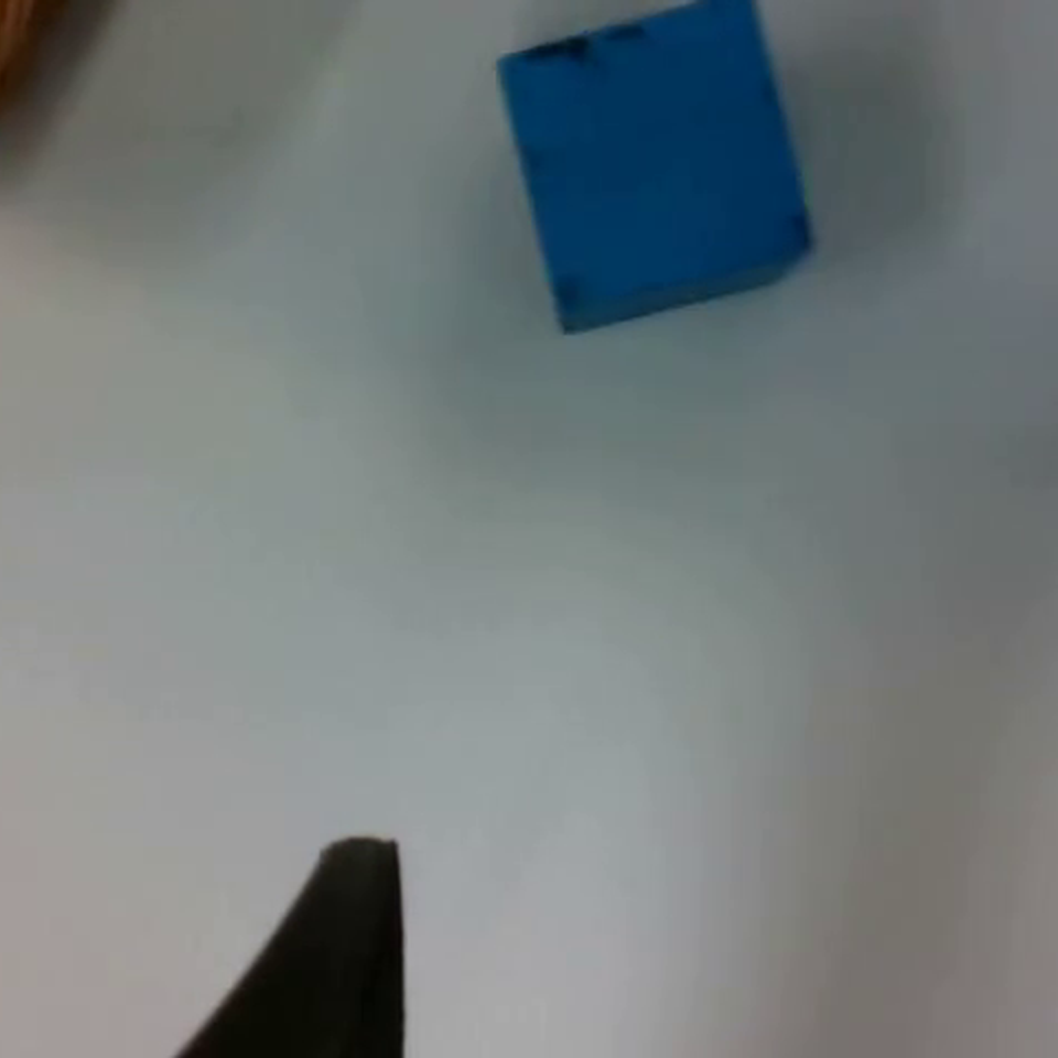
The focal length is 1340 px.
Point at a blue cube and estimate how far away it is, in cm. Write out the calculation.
Pixel: (653, 162)
Edge pixels: (530, 193), (788, 127)
Span in the image = √((788 - 530)² + (193 - 127)²) = 266 px
Actual span ≈ 4.9 cm
Distance = focal length × actual span / span in the image = 1340 × 4.9 / 266 = 24.7 cm
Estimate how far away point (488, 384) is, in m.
0.305
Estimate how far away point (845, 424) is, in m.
0.297
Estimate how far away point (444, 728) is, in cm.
31.1
